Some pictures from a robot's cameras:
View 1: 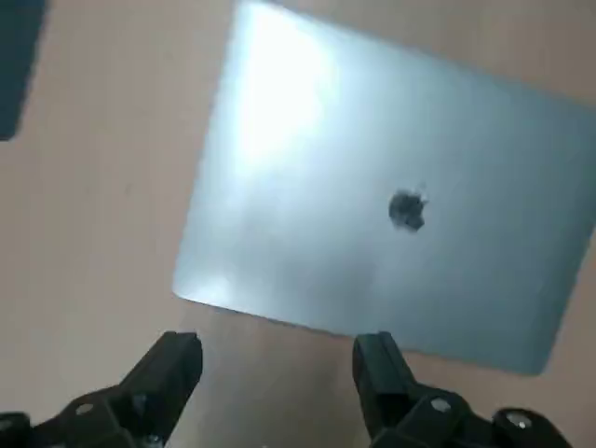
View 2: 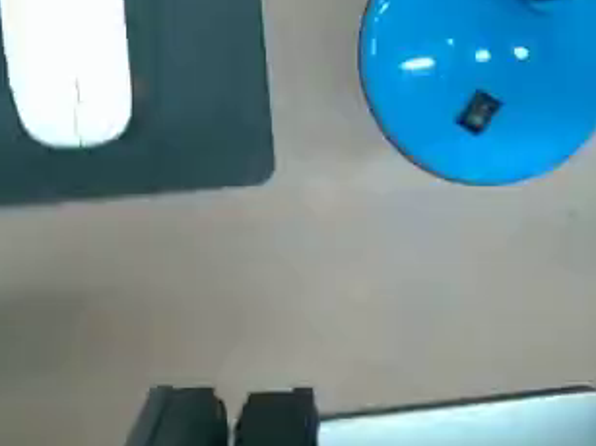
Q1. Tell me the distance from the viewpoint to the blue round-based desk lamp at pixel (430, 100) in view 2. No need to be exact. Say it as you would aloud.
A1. thirty-nine centimetres

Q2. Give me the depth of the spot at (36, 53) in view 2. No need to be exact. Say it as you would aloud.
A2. thirty-five centimetres

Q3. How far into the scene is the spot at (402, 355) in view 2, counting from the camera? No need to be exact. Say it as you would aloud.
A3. forty-one centimetres

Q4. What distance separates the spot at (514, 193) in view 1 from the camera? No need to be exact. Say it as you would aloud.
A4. twenty-nine centimetres

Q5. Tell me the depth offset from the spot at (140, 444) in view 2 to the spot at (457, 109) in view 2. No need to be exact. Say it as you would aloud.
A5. twenty-seven centimetres

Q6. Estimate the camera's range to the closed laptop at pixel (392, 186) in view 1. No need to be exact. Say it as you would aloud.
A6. twenty-eight centimetres

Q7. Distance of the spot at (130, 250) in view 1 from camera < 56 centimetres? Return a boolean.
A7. true

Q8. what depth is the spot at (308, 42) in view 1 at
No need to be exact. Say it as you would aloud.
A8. twenty-six centimetres

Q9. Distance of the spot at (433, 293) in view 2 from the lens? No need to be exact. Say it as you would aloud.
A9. forty-one centimetres

